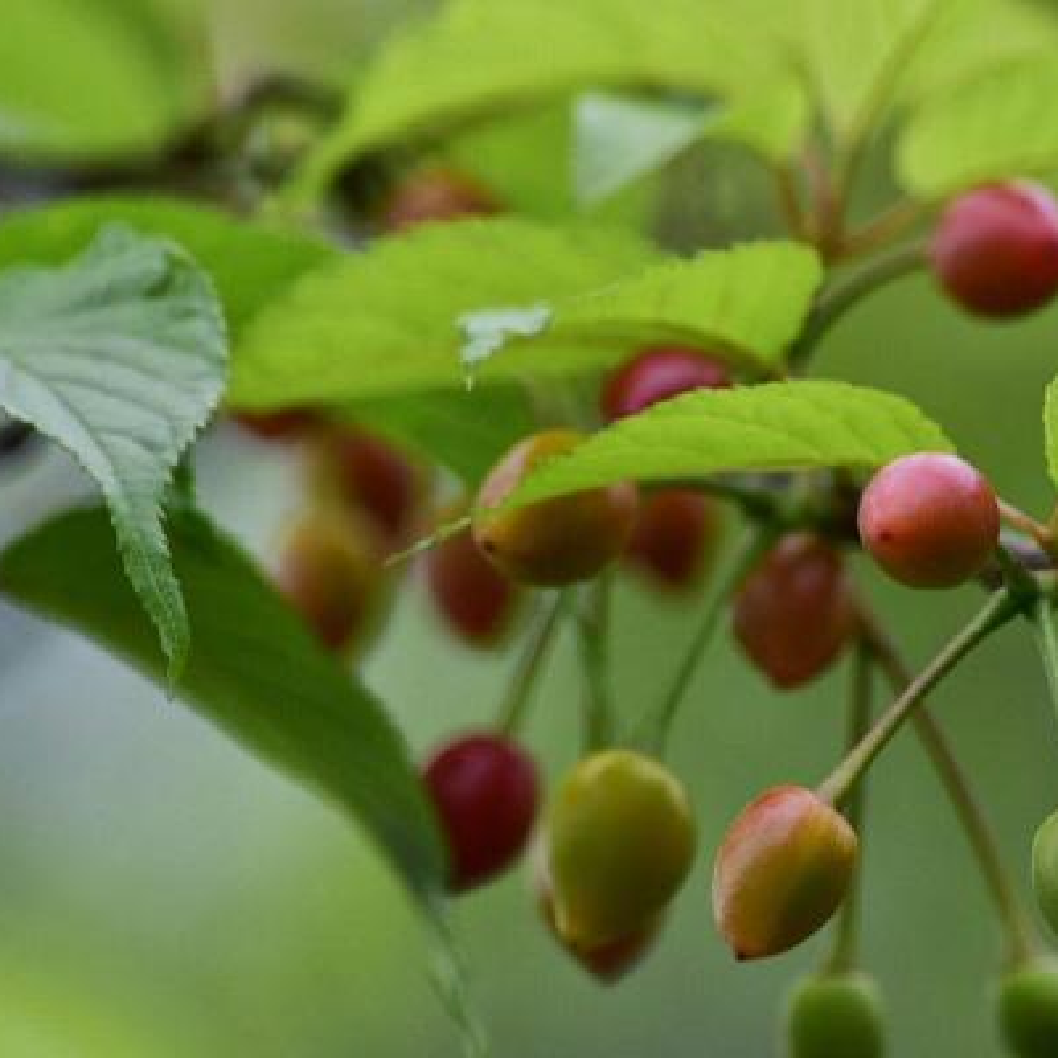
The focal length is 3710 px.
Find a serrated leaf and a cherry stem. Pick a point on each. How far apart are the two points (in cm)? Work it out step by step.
Serrated leaf: at (249, 681), depth ~ 25.9 cm
Cherry stem: at (958, 800), depth ~ 26.2 cm
Difference in the image plane ~ 5.0 cm
Depth difference = 26.2 - 25.9 = 0.3 cm
Total distance = sqrt(difference in the image plane**2 + depth difference**2) = sqrt(5.0**2 + 0.3**2) = 5.0 cm
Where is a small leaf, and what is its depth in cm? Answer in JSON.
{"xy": [747, 435], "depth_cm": 22.6}
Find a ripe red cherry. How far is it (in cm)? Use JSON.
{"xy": [482, 805], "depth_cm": 27.5}
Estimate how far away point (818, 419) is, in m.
0.225
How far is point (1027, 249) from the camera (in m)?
0.266
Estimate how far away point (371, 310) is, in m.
0.250
